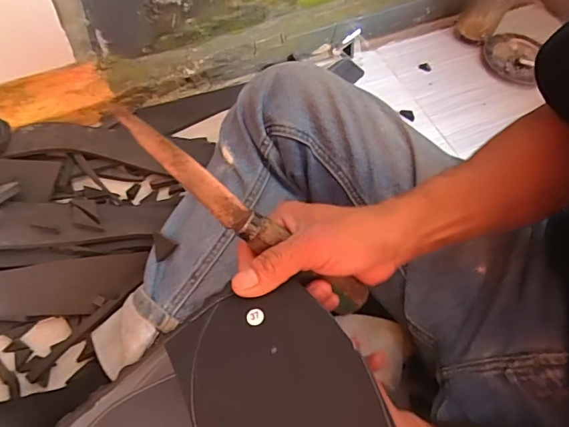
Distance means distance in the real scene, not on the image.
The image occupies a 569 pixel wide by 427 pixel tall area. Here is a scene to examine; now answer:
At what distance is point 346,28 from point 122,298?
0.532m

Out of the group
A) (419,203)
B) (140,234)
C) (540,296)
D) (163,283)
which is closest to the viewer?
(419,203)

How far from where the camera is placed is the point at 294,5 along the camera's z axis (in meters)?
0.707

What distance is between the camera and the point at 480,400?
1.268 ft

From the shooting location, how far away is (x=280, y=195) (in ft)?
1.505

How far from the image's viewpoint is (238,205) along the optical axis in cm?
30.0

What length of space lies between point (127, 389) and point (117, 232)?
191mm

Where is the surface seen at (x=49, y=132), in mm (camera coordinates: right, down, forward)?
(-302, -104, 586)

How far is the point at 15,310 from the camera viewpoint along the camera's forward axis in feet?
1.565

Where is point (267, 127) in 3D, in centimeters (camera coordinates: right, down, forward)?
(-1.7, -8.6, 45.4)

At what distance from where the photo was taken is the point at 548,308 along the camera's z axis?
1.265ft

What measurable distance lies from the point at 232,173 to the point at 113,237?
17.1cm

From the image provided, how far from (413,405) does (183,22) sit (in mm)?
575

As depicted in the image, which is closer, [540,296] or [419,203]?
[419,203]

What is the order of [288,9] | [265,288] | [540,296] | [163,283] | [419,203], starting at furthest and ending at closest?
[288,9] → [163,283] → [540,296] → [419,203] → [265,288]

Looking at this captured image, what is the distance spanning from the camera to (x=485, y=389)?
388mm

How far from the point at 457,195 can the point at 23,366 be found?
0.452 metres

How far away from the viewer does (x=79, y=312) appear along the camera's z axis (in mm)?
493

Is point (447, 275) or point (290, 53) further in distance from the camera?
point (290, 53)

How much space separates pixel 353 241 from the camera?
0.294 meters

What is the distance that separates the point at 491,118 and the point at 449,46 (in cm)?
16.0

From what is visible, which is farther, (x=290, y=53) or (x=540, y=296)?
(x=290, y=53)

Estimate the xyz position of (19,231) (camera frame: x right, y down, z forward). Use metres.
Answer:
(-0.292, 0.019, 0.503)
